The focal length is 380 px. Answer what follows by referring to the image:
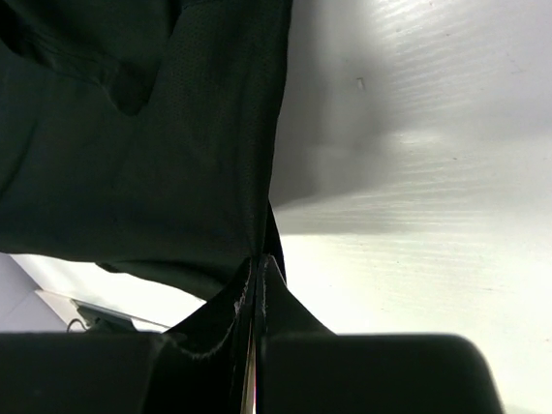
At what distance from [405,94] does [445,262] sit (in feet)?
0.303

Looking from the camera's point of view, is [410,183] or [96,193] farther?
[96,193]

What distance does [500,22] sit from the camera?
12.4cm

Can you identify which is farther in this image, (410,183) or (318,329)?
(410,183)

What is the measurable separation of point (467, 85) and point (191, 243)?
188 mm

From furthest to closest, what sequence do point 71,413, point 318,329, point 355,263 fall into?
1. point 355,263
2. point 318,329
3. point 71,413

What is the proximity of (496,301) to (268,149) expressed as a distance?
0.140 meters

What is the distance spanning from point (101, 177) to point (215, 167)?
12.4 centimetres

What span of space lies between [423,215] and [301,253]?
0.303ft

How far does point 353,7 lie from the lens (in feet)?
0.471

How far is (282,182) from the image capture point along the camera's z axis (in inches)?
8.75

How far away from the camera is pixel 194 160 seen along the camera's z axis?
0.220m

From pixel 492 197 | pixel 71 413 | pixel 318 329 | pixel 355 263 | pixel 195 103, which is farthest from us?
pixel 355 263

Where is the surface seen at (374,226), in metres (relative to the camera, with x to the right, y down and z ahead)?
(0.053, 0.011, 0.207)

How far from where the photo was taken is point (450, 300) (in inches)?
8.30

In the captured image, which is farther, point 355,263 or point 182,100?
point 355,263

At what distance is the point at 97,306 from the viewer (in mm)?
653

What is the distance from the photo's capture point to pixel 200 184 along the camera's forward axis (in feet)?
0.749

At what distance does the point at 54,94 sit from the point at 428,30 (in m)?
0.246

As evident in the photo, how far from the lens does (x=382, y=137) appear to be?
17.2 cm

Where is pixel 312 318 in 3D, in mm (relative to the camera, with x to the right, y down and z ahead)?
(8, 25, 86)

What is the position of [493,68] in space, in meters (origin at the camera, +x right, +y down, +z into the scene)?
(0.075, -0.048, 0.133)

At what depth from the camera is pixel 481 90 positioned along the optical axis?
0.139 m
